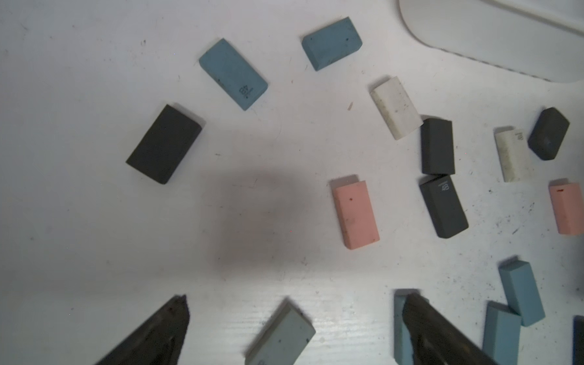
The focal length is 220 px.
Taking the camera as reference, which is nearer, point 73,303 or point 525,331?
point 73,303

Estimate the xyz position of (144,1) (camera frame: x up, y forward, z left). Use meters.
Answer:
(0.123, 0.158, 0.107)

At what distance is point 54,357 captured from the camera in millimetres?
130

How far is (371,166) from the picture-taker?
0.587 ft

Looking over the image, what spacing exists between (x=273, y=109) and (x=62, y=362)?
197mm

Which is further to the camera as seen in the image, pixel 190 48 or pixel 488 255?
pixel 488 255

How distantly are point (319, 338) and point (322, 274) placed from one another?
1.63 inches

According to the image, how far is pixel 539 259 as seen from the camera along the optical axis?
0.201 metres

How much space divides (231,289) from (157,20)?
0.616 feet

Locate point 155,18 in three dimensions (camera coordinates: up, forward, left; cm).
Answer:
(11.2, 15.8, 9.9)

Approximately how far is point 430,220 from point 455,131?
3.16 inches

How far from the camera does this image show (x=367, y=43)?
18.9 centimetres

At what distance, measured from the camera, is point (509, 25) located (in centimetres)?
15.6

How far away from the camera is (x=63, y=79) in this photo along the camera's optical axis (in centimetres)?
14.4

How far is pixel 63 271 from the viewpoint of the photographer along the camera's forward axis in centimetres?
13.5

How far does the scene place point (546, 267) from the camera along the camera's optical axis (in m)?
0.202

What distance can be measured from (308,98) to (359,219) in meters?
0.096

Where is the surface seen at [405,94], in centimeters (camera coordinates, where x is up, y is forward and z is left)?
(6.8, 18.0, -9.4)

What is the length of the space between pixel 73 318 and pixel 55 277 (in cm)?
2.6

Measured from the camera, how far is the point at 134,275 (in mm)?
141
